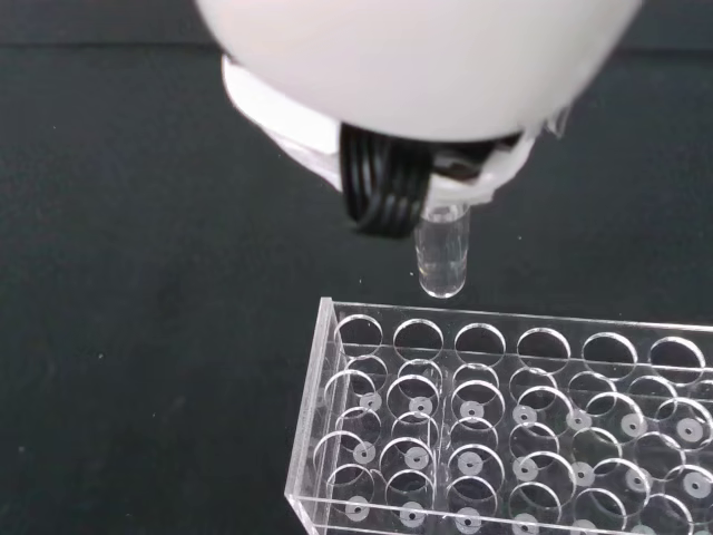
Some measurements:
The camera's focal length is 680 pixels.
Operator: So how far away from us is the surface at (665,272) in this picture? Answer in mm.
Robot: 365
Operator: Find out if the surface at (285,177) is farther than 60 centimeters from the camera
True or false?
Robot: false
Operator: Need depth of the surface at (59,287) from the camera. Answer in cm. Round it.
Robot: 39
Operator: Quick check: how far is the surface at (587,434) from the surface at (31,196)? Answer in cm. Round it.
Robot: 35
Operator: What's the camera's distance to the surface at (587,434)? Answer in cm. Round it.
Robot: 32
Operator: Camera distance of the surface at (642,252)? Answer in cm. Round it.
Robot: 37
